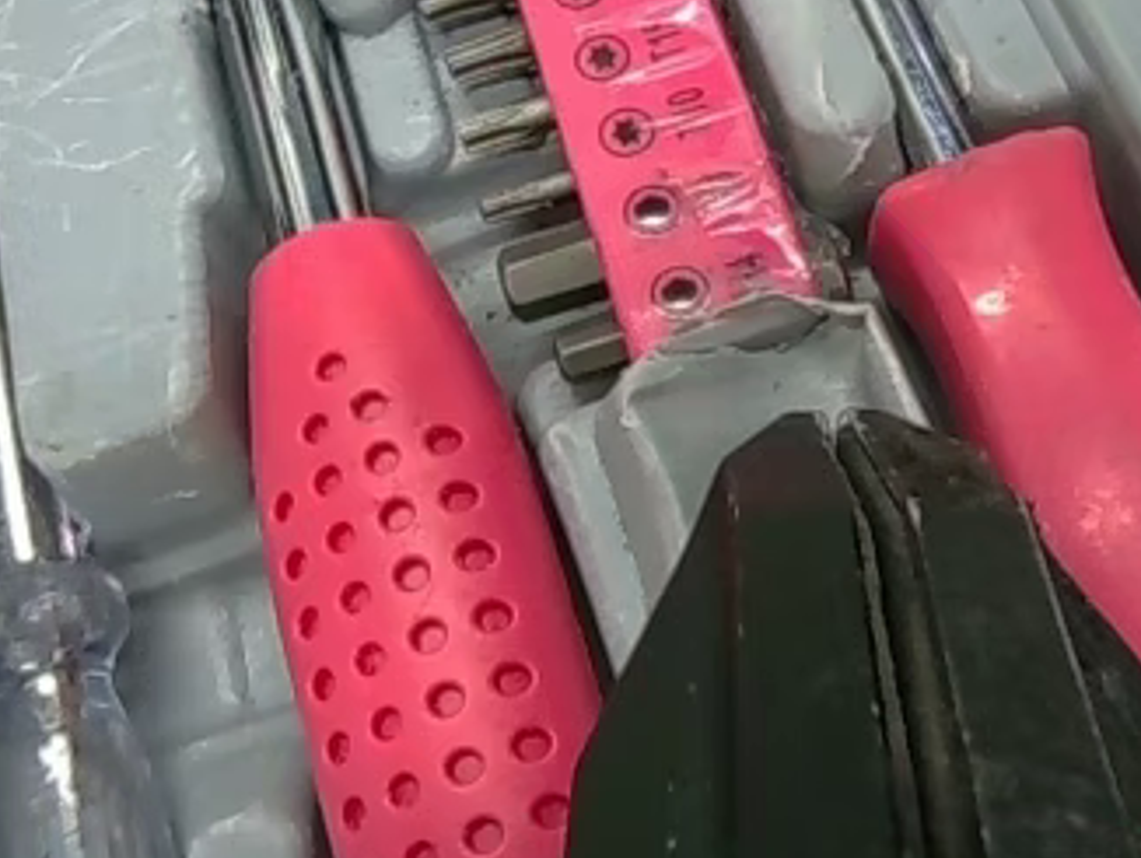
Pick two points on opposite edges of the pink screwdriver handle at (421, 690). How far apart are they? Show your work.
Real size ≈ 2.1 cm
Opposite edges: (303, 716), (587, 654)
Size in the image = √((587 − 303)² + (716 − 654)²) = 291 px
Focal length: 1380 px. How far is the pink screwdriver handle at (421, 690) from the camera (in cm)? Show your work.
Distance from the camera = focal length × real size ÷ size in the image = 1380 × 2.1 ÷ 291 = 10.0 cm
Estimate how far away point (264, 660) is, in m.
0.11
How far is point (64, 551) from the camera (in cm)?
10.9
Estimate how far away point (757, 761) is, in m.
0.06
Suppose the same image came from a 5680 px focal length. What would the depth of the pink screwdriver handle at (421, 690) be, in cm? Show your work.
Distance from the camera = focal length × real size ÷ size in the image = 5680 × 2.1 ÷ 291 = 41.0 cm
